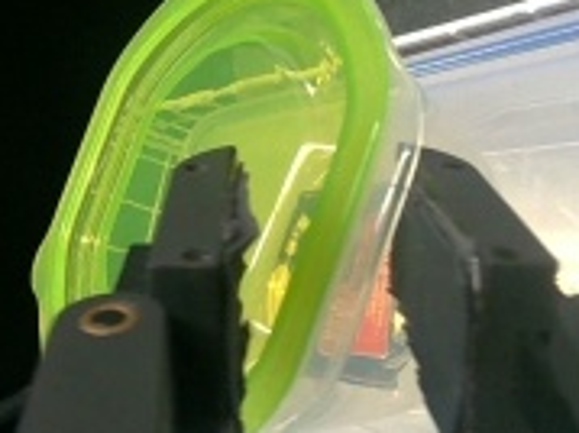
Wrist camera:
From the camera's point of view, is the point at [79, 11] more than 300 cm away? no
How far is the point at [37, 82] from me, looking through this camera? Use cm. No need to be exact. approximately 117 cm
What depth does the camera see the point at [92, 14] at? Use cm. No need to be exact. approximately 125 cm
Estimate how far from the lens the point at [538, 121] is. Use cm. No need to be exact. approximately 16 cm
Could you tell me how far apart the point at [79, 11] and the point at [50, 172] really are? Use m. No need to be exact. approximately 0.30 m
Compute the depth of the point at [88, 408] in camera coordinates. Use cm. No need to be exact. approximately 6 cm
